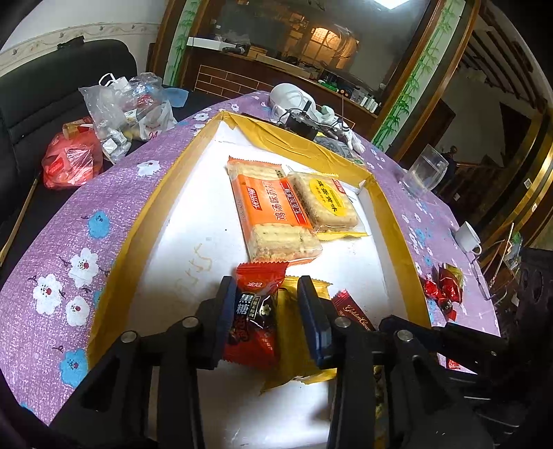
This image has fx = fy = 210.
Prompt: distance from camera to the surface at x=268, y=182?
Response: Roughly 20 cm from the viewpoint.

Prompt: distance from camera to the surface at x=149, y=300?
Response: Roughly 11 cm from the viewpoint.

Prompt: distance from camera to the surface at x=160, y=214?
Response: Roughly 13 cm from the viewpoint.

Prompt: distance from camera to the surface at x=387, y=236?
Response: Roughly 22 cm from the viewpoint.

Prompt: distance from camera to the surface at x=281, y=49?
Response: Roughly 99 cm from the viewpoint.

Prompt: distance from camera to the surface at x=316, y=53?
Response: Roughly 97 cm from the viewpoint.

